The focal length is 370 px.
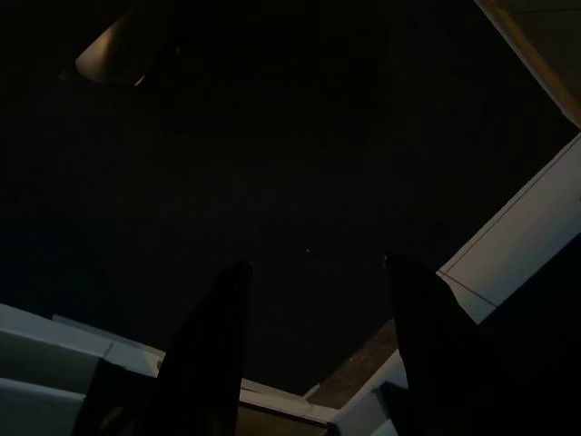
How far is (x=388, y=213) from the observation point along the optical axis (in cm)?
78.0

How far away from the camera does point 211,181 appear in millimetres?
687

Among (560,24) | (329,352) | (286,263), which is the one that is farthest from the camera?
(329,352)

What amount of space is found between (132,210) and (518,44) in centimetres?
75.8

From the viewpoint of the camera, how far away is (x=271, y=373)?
98.0cm

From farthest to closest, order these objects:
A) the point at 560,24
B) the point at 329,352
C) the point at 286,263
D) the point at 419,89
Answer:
the point at 329,352 > the point at 286,263 > the point at 419,89 > the point at 560,24

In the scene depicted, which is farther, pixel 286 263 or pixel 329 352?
pixel 329 352

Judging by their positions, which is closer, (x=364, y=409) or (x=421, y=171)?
(x=421, y=171)

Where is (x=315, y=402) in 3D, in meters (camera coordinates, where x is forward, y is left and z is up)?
(1.077, -0.067, -0.558)

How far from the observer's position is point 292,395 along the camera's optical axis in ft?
3.419

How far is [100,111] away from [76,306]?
1.448ft

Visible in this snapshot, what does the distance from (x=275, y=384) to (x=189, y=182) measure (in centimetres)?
63.9

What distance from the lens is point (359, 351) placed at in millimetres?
989

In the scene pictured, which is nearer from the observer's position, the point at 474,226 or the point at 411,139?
the point at 411,139

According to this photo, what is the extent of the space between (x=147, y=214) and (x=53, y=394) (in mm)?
455

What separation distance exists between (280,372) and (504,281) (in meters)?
0.641

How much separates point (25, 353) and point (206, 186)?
56.7 cm

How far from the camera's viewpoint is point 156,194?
687 mm

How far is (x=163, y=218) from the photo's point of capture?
28.02 inches

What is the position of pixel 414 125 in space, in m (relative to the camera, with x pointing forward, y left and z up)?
(0.693, -0.231, 0.168)

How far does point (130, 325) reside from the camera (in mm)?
832

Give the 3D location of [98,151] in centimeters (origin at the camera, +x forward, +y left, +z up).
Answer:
(63.5, 34.1, 11.1)

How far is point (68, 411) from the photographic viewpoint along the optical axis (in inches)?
30.48
